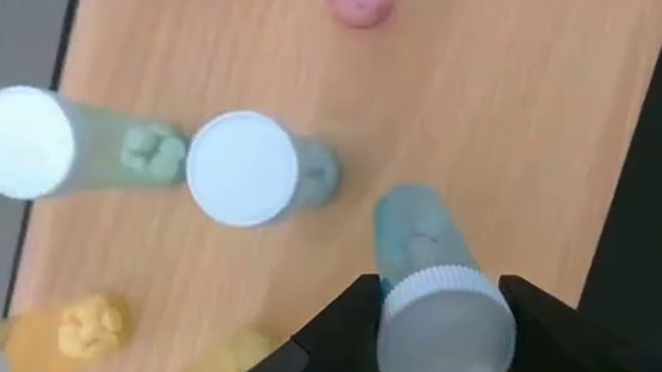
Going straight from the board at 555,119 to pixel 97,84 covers 0.154 m.
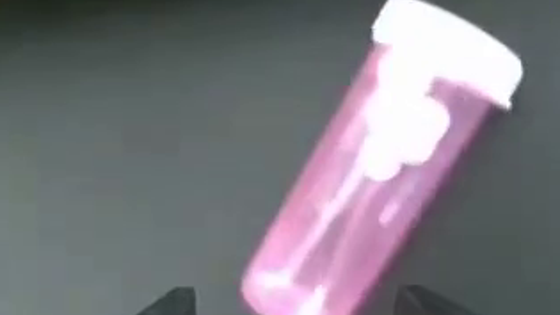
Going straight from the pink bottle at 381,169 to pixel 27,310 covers 0.113 m.
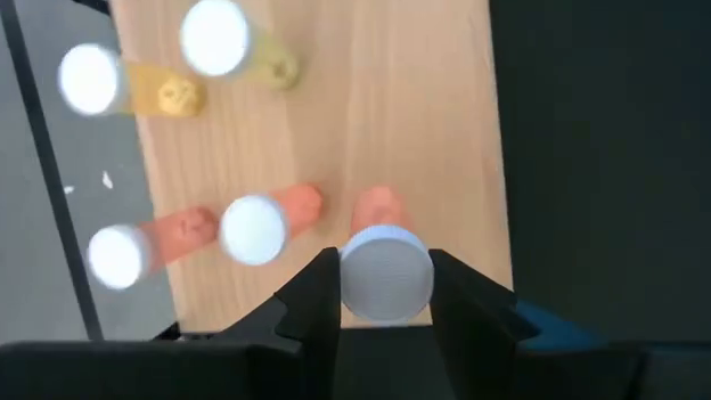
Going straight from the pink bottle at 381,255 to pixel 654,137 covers 0.187 m.
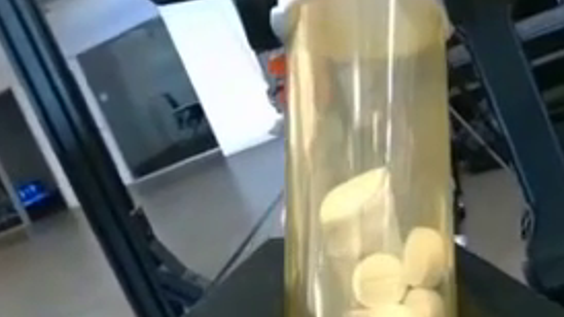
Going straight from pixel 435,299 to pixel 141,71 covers 4.824 m.
